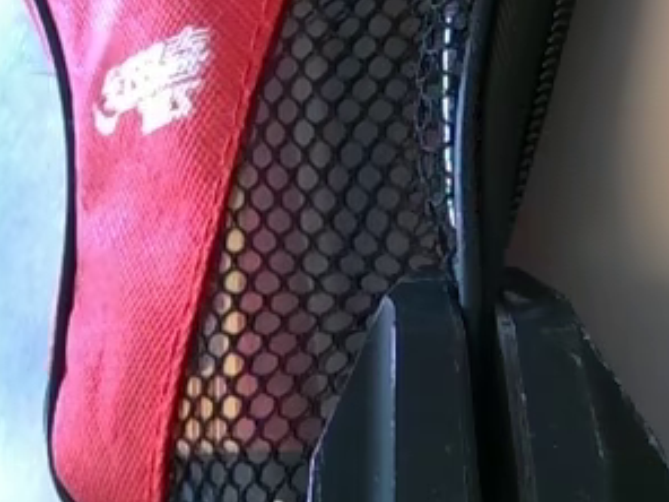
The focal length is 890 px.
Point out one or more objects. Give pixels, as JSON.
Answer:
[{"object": "mesh pocket", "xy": [340, 136]}]

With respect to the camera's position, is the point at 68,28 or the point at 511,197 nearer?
the point at 511,197

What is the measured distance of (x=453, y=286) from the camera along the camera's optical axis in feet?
0.361

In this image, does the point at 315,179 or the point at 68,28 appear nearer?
the point at 315,179

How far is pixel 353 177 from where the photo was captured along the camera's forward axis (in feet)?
0.424

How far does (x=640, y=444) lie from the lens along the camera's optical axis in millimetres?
85

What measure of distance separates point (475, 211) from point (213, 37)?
0.063 meters

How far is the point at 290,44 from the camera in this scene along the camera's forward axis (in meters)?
0.139

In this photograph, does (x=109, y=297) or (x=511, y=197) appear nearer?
(x=511, y=197)

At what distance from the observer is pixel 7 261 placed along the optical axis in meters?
0.239

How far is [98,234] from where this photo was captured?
0.177m

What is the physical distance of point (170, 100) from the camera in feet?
0.513

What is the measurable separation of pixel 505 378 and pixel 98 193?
108mm

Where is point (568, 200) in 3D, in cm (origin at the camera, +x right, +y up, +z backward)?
(3.4, 0.7, -12.8)

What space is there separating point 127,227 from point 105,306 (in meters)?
0.016

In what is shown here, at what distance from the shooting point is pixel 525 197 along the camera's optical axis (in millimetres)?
132

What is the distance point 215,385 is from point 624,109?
0.247ft

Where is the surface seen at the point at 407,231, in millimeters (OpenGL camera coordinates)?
(10, 3, -125)
